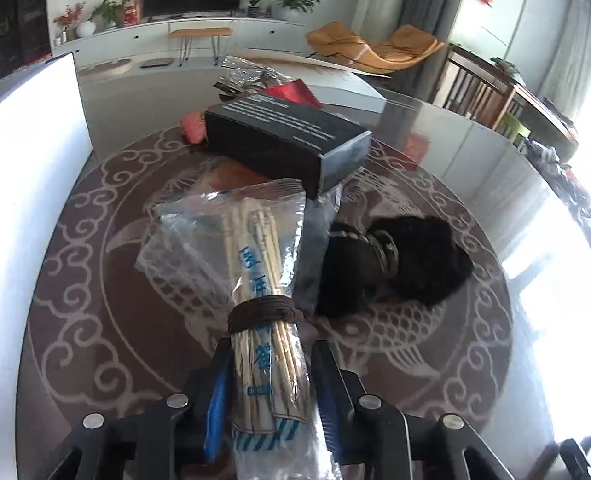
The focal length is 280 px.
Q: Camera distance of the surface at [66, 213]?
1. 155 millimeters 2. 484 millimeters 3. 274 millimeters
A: 1.
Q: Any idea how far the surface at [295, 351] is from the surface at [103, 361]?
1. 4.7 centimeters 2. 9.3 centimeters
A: 2.
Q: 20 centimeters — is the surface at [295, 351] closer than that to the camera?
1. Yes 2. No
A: 1.
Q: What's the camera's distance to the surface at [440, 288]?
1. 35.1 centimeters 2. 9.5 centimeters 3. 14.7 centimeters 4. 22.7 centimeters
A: 3.
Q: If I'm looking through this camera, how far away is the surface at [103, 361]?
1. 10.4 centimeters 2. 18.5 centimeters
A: 1.
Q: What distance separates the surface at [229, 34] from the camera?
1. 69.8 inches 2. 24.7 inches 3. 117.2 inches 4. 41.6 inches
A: 1.
